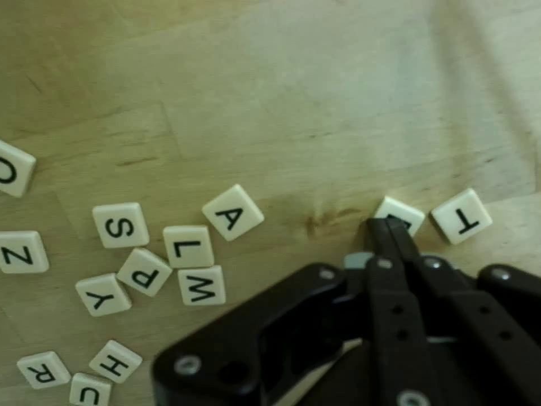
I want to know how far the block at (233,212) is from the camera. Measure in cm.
17 centimetres

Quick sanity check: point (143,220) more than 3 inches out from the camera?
yes

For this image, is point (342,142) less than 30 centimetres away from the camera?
yes

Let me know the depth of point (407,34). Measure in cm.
14 centimetres

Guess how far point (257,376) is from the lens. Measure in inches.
3 inches

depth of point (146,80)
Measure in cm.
16 centimetres

